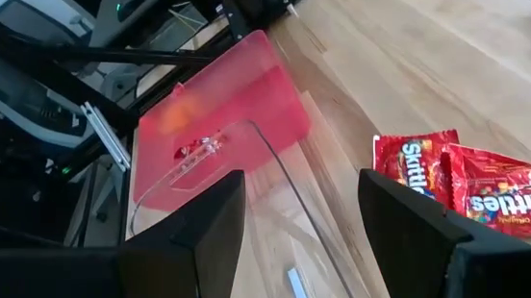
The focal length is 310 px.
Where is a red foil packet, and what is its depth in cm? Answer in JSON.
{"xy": [409, 161], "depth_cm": 27.1}
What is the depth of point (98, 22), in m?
1.15
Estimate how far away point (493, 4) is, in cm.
35.2
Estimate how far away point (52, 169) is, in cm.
71.5
